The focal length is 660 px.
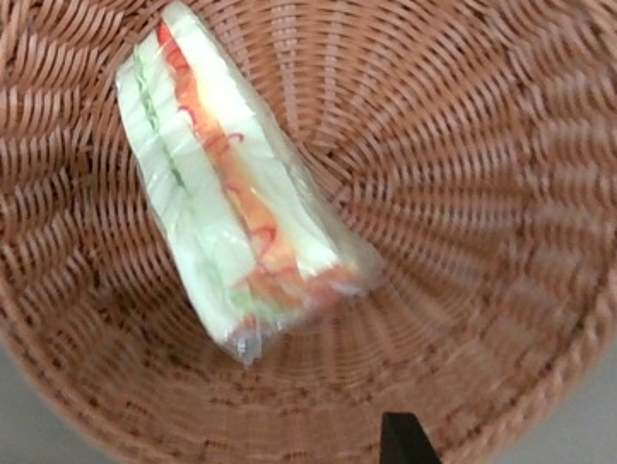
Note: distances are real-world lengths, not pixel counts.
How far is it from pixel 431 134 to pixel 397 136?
1.6 centimetres

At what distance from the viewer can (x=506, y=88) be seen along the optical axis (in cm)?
31.2

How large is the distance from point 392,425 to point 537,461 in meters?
0.279

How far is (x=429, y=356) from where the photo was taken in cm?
34.1

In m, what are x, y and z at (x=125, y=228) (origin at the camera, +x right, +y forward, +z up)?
(-0.088, 0.312, 0.002)

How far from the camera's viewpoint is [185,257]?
216 mm

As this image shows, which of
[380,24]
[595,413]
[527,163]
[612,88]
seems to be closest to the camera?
[612,88]

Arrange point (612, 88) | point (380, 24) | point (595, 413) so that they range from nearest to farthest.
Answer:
1. point (612, 88)
2. point (380, 24)
3. point (595, 413)

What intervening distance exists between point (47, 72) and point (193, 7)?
2.80 inches

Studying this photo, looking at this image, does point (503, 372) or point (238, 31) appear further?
point (503, 372)

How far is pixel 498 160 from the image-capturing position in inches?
12.56

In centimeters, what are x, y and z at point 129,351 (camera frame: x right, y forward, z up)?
(-8.9, 32.1, -5.9)

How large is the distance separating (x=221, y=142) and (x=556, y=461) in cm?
27.5

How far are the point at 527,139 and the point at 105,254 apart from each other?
208 mm

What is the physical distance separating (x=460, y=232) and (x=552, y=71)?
0.082m

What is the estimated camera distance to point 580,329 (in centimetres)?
30.3

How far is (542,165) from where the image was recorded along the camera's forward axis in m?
0.318

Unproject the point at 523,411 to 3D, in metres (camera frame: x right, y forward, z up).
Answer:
(0.095, 0.309, -0.080)

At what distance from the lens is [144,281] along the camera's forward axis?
320mm

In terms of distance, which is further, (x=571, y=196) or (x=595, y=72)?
(x=571, y=196)

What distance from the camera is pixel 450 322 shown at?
1.103ft

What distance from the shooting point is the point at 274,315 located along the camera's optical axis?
0.211m
